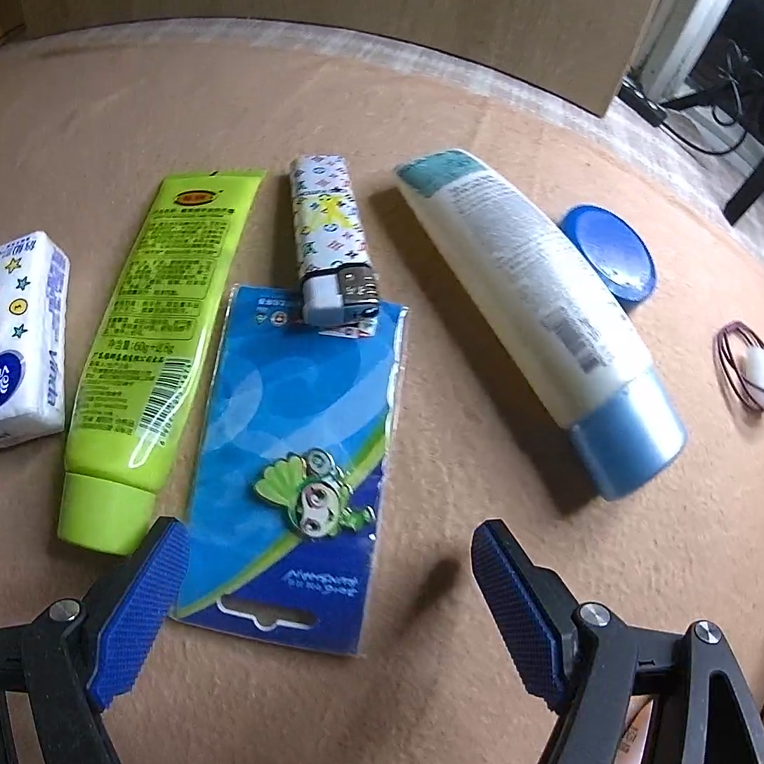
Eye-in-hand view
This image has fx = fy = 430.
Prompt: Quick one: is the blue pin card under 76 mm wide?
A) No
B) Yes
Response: B)

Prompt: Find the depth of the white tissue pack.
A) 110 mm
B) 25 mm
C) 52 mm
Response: A)

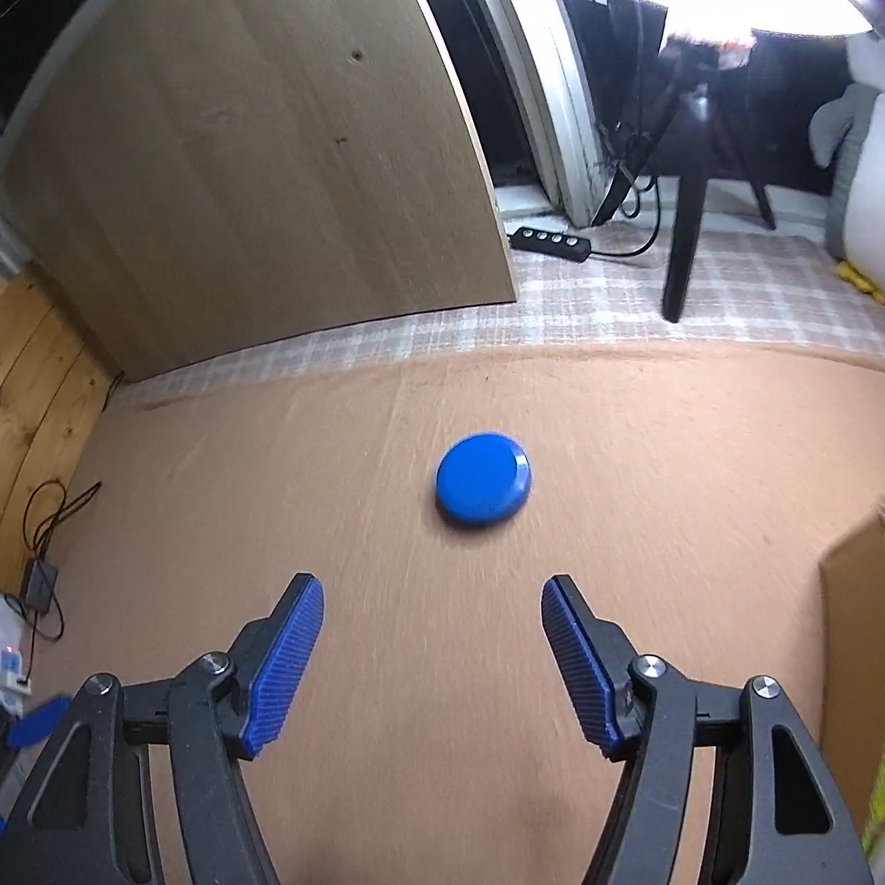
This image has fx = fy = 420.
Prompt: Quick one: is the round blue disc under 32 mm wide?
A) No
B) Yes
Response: A)

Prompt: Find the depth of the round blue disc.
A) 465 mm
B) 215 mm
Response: B)

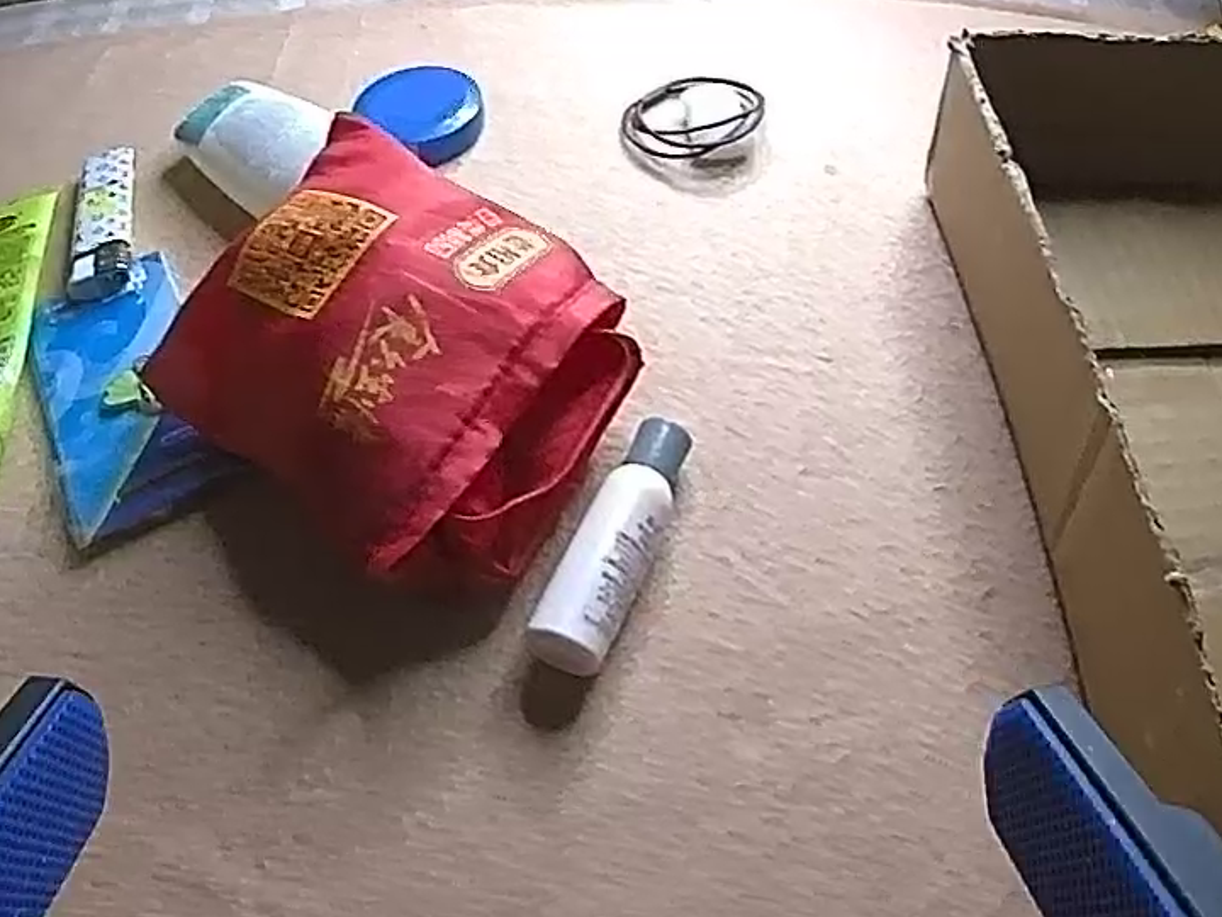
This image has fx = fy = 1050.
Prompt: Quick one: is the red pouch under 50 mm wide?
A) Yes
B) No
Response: B)

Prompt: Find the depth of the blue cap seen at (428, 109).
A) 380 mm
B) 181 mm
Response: A)

